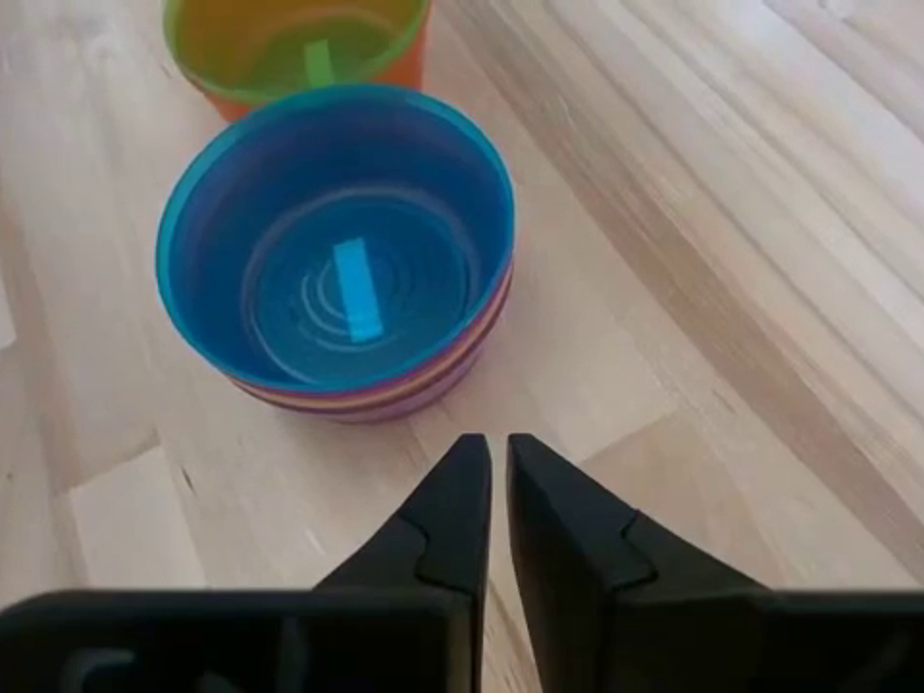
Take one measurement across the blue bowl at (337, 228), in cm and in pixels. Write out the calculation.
Real size ≈ 11.7 cm
Edge pixels: (158, 274), (512, 208)
Size in pixels = √((512 - 158)² + (274 - 208)²) = 360 px
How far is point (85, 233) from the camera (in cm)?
29.6
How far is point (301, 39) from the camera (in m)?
0.331
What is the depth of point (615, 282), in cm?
25.8
